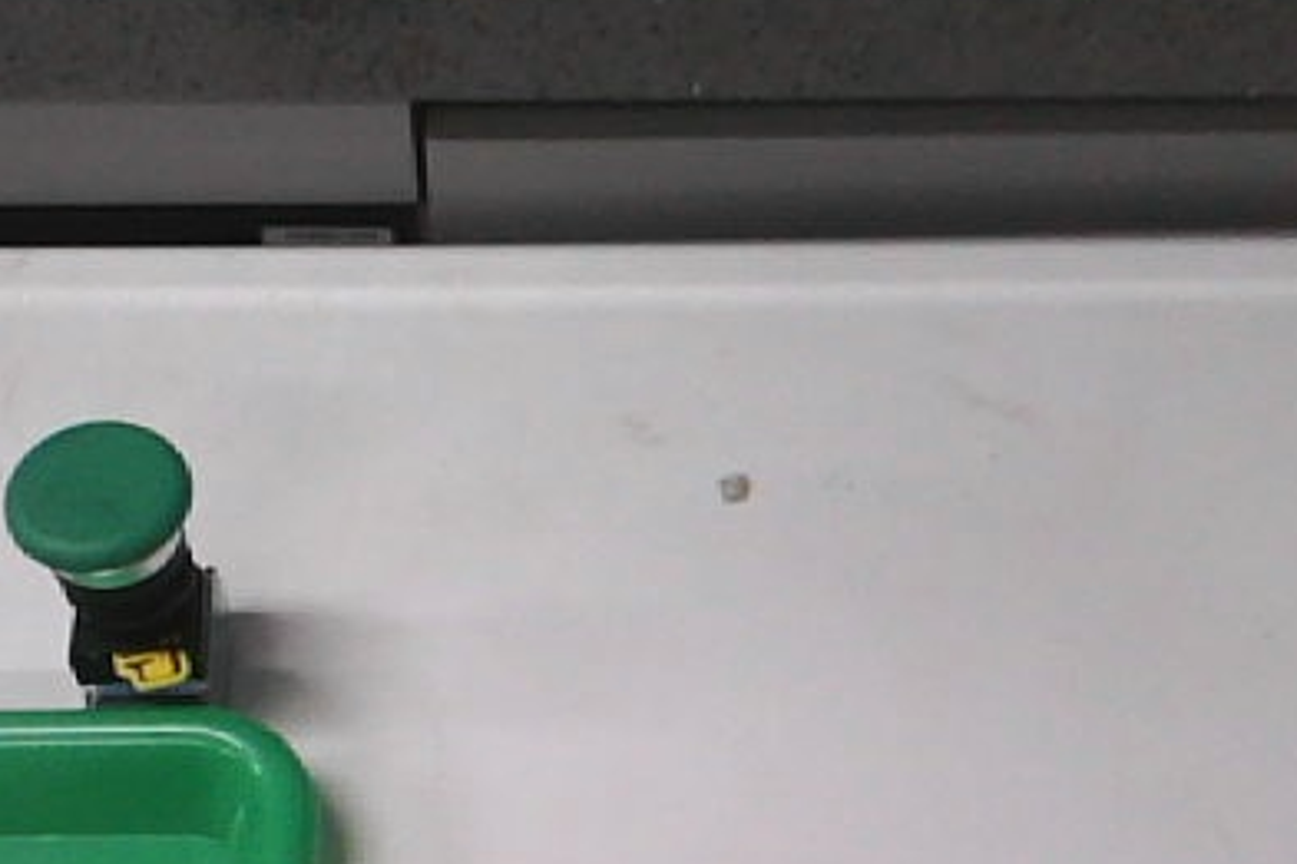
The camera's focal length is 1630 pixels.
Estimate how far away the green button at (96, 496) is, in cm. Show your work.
True span ≈ 3.8 cm
Endpoints: (6, 519), (189, 473)
Span in the image = sqrt((189 - 6)^2 + (519 - 473)^2) = 189 px
Depth = focal length * true span / span in the image = 1630 * 3.8 / 189 = 32.8 cm
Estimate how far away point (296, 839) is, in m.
0.351
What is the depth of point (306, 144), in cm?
46.4
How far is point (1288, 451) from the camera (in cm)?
43.7
